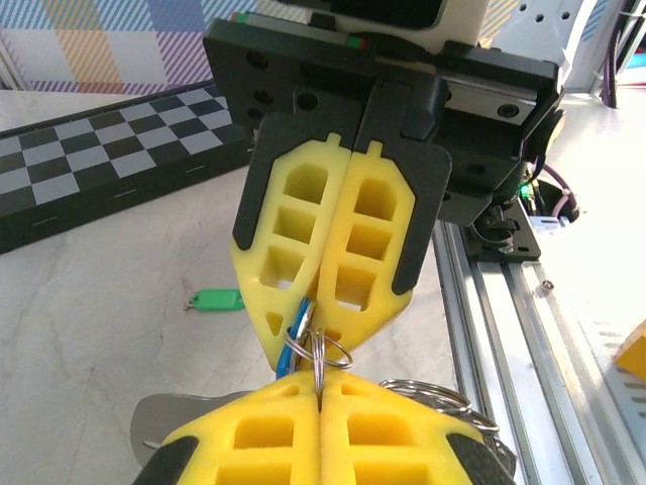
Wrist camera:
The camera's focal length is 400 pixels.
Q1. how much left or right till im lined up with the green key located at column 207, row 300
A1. 0.096 m left

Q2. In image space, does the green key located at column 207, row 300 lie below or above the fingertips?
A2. above

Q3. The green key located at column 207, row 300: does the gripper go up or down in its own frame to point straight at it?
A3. down

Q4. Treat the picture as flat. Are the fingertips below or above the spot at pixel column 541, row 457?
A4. above

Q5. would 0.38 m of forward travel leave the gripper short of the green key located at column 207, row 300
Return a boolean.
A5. false

